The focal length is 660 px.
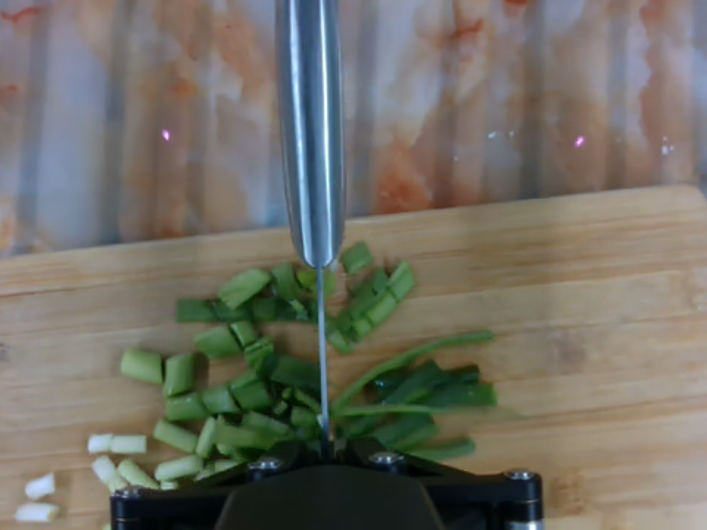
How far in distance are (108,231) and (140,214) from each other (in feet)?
0.058

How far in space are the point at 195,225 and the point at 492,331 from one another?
0.149 m

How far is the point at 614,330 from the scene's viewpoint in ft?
0.980

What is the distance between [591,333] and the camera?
299mm

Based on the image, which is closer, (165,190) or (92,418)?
(92,418)

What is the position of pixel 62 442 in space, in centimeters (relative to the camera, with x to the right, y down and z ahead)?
(-13.1, 8.0, 29.5)

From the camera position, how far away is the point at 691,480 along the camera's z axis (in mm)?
294

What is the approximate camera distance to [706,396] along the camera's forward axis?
29.7 centimetres

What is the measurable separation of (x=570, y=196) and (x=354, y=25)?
13.2cm

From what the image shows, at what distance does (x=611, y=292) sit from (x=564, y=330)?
0.027 metres

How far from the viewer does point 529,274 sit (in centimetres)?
30.1

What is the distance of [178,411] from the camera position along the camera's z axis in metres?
0.291

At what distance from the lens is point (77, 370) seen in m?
0.298

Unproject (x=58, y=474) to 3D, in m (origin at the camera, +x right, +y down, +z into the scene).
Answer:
(-0.132, 0.094, 0.294)

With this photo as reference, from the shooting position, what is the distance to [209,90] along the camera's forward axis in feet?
1.065

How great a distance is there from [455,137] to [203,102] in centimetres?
12.3

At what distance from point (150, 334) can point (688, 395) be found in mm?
240

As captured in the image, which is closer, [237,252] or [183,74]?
[237,252]

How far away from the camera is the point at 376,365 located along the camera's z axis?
0.976 feet

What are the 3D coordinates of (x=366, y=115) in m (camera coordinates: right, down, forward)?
(0.006, -0.072, 0.323)

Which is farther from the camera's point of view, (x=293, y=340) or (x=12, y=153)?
(x=12, y=153)
